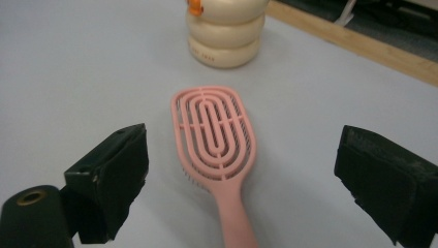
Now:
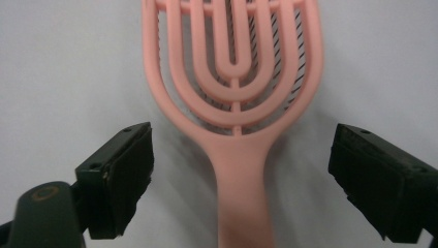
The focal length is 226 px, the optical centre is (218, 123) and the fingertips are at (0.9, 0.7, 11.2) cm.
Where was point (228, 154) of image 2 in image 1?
[221, 190]
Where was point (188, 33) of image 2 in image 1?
[194, 137]
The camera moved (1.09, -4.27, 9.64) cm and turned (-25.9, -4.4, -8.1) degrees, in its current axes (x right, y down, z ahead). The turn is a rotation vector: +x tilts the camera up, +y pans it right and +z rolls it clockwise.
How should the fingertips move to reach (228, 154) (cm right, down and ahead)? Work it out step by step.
In image 1: (221, 190)
Lens distortion: small
Without the rotation = (221, 190) rotated by (25.9, 4.4, 8.1) degrees = (236, 87)
Parallax in y = 87 - 154 = -67 px
Pixels from centre = 87 - 123 = -36 px
Depth = (focal length × move down - pixels from centre × move ahead) / parallax = (226 × (-4.27) - (-36) × 9.64) / (-67) = (-965.02 - (-347.04)) / (-67) = -617.98 / (-67) = 9.2 cm
Right of the camera = (x - centre x) × depth / focal length = (228 - 218) × 9.2 / 226 = 0.4 cm
Down from the camera = (y - centre y) × depth / focal length = (154 - 123) × 9.2 / 226 = 1.3 cm
From the fingertips = (right, down, depth) - fingertips = (0.4, 1.3, 9.2) - (0.9, 0.7, 11.2) = (-0.5, 0.6, -2.0) cm
Between the fingers? yes
